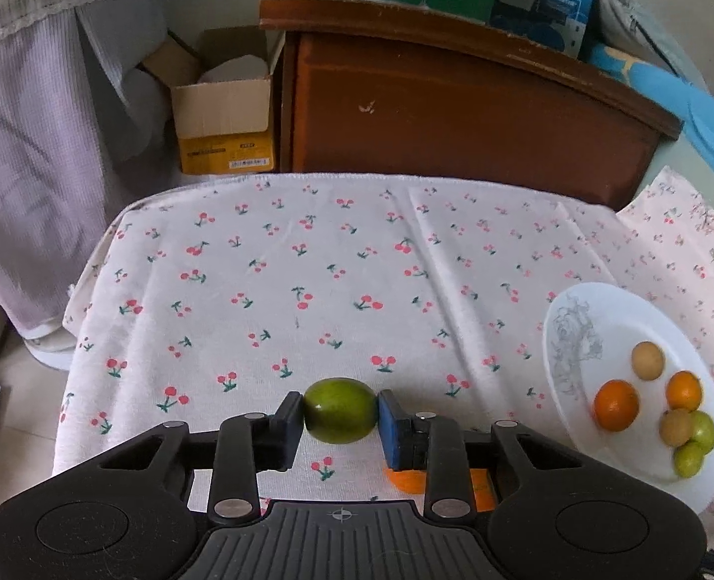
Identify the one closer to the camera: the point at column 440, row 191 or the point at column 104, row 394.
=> The point at column 104, row 394
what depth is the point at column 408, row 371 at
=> 20.0 centimetres
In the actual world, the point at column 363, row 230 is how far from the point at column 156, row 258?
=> 15.5 centimetres
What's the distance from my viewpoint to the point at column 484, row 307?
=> 24.2 centimetres
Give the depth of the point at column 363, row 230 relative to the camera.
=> 28.2 centimetres
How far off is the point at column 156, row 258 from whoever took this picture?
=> 23.4 centimetres
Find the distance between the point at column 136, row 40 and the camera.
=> 31.3 centimetres
